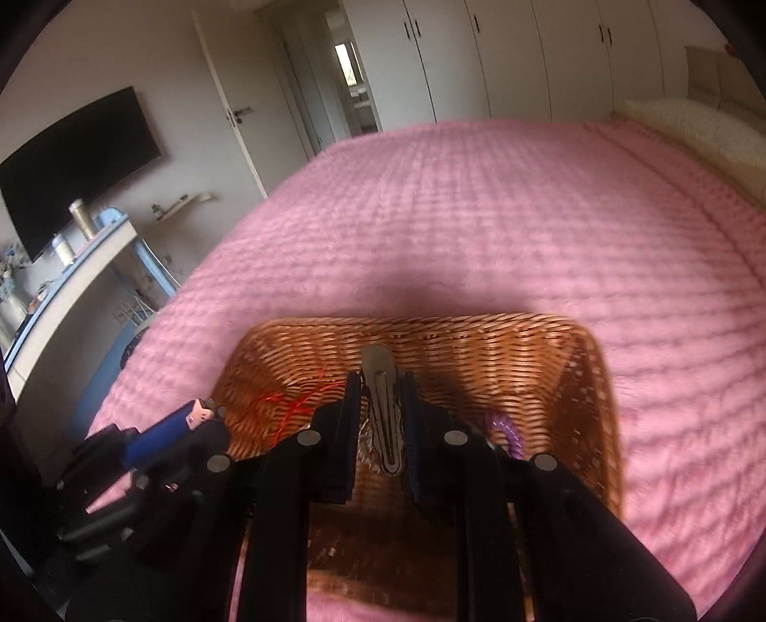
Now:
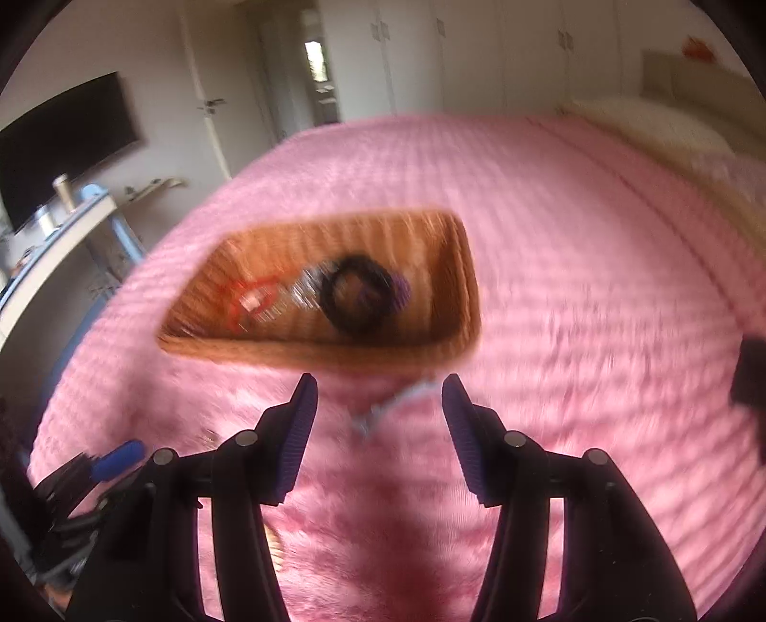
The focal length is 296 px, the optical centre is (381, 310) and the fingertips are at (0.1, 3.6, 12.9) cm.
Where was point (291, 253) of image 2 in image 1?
[347, 360]
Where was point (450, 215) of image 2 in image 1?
[582, 333]
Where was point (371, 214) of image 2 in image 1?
[466, 317]
